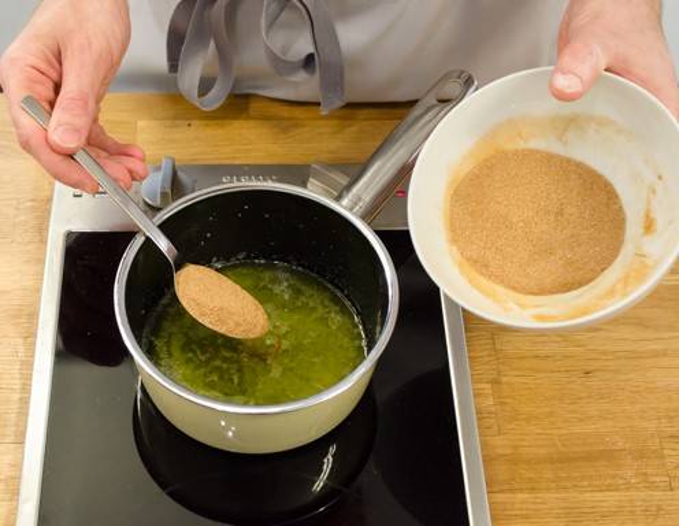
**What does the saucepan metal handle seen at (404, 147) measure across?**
0.022 m.

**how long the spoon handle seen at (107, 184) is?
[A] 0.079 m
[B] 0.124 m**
[B] 0.124 m

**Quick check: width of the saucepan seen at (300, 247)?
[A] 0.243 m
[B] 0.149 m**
[B] 0.149 m

